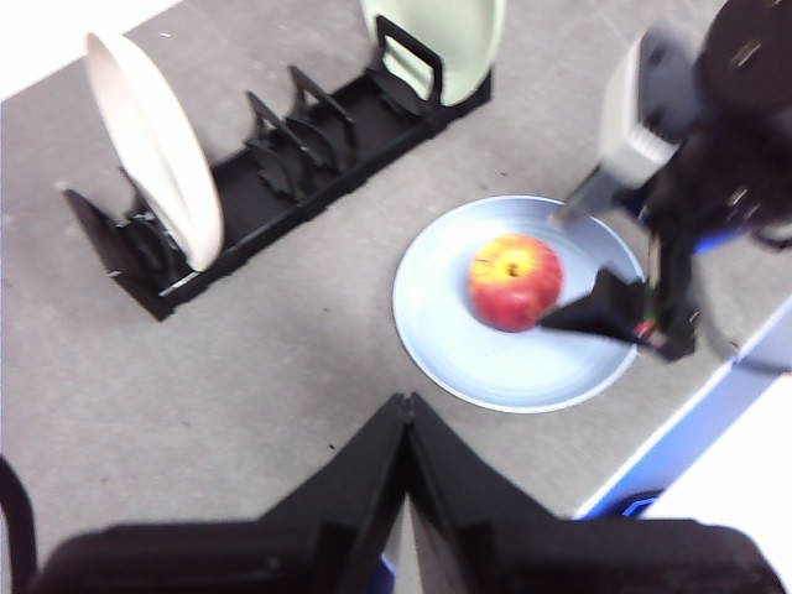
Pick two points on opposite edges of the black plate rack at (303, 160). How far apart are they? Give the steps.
Physical size ≈ 12.4 cm
Edges: (254, 94), (320, 210)
Apparent size = √((320 − 254)² + (210 − 94)²) = 133 px
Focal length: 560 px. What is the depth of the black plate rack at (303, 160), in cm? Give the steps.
Distance from the camera = focal length × physical size ÷ apparent size = 560 × 12.4 ÷ 133 = 52.2 cm
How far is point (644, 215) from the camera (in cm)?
33.3
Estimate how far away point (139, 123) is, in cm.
50.3
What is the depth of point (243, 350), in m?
0.49
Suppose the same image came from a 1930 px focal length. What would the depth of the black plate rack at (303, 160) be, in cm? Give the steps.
Distance from the camera = focal length × physical size ÷ apparent size = 1930 × 12.4 ÷ 133 = 179.9 cm
